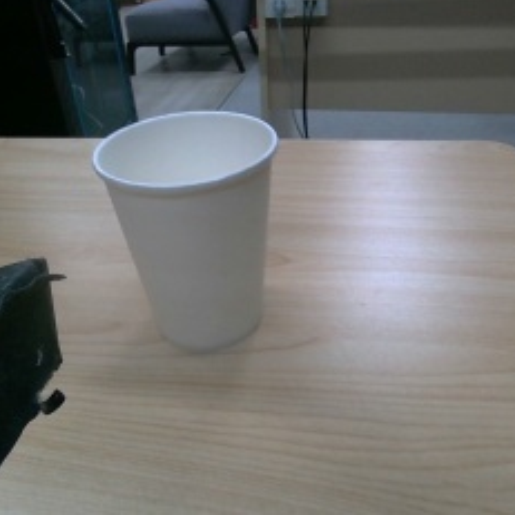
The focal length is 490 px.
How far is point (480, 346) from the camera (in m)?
0.217
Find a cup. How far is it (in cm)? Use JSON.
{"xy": [188, 224], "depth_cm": 17.7}
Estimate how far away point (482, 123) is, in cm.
226.0
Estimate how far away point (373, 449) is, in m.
0.178
